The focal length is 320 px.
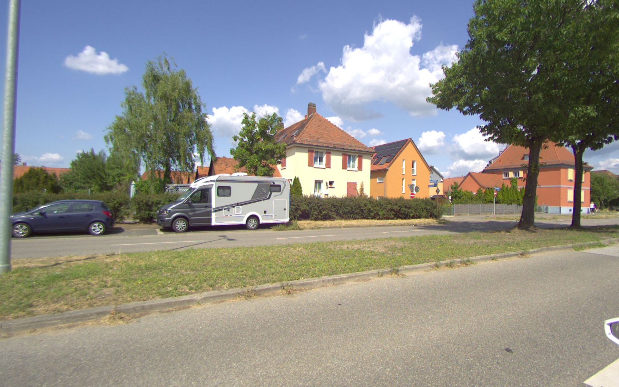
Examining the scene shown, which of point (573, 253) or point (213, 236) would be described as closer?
point (573, 253)

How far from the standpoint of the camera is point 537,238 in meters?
10.7

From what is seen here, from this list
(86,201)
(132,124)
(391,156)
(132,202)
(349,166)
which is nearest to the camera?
(86,201)

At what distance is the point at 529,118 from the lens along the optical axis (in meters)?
13.4

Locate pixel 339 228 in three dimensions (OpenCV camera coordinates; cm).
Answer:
(149, 167, 1705)

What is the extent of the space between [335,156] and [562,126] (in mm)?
19645

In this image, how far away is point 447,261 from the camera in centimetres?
700

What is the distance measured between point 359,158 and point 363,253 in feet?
84.9

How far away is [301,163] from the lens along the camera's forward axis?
96.3 feet

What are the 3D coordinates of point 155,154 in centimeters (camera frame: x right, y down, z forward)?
(-1235, -311, 2503)

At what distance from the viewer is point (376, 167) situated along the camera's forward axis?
166 feet

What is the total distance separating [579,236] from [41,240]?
747 inches

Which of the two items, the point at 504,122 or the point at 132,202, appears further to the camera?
the point at 132,202

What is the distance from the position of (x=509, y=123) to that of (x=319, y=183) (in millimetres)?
18418

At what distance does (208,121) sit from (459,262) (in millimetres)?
27228

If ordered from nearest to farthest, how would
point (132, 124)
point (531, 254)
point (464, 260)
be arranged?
1. point (464, 260)
2. point (531, 254)
3. point (132, 124)

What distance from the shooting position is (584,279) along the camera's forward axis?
5.95 meters

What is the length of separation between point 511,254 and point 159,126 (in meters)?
25.3

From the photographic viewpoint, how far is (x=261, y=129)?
2075cm

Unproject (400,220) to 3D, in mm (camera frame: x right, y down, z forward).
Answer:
(6255, 1634, 22300)

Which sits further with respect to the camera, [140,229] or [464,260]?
[140,229]

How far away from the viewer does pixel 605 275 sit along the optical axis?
6281 millimetres

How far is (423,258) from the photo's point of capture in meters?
6.99
